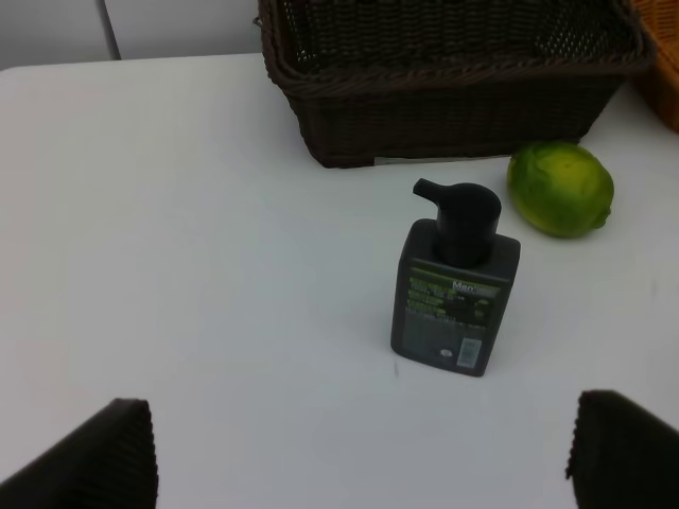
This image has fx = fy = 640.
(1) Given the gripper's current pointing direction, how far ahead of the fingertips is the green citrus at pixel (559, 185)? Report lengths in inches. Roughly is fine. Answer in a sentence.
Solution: Projected onto the approach axis, the distance from the fingertips to the green citrus at pixel (559, 185) comes to 13 in.
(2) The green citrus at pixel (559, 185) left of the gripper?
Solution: nope
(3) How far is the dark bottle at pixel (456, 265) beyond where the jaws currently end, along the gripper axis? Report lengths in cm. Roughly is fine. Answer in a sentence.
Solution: Along where the gripper points, the separation between its tips and the dark bottle at pixel (456, 265) is 21 cm.
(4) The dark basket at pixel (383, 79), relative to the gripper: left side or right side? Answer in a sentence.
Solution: Relative to the gripper, the dark basket at pixel (383, 79) is on the right.
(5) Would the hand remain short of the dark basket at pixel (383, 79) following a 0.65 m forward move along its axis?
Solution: nope
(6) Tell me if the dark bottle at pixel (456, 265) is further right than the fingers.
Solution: yep
